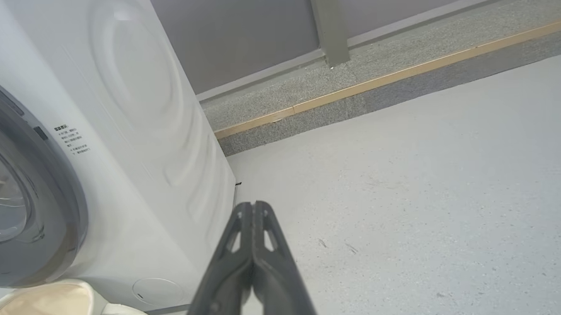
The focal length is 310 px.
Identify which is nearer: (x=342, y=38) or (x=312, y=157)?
(x=312, y=157)

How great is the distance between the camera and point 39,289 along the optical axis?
574 mm

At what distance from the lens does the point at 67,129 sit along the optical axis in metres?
0.403

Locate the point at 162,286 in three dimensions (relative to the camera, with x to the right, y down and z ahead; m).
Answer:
(-0.239, 0.264, 0.606)

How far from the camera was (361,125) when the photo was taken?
1072 millimetres

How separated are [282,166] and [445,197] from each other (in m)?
0.469

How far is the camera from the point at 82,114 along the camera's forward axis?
0.399m

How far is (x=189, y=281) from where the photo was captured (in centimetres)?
59.9

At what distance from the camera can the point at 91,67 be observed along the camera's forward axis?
44.3 centimetres

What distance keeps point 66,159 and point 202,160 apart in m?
0.350

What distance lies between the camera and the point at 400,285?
1.935 feet

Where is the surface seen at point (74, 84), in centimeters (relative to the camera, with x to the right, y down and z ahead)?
(-27.9, -9.9, 39.6)

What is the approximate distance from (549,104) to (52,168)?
1.147 metres

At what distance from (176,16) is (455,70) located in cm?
99.5

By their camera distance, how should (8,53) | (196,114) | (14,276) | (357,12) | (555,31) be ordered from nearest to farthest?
1. (8,53)
2. (14,276)
3. (196,114)
4. (555,31)
5. (357,12)

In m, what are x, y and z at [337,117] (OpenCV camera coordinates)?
(0.198, -0.141, 1.117)

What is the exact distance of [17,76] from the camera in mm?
360

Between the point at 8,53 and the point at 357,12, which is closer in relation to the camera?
the point at 8,53

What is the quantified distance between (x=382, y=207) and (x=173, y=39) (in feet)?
3.218

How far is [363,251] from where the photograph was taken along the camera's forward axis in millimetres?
673

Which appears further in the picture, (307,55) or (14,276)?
(307,55)

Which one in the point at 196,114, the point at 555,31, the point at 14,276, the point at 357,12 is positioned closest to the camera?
the point at 14,276

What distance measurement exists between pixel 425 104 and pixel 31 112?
3.456ft
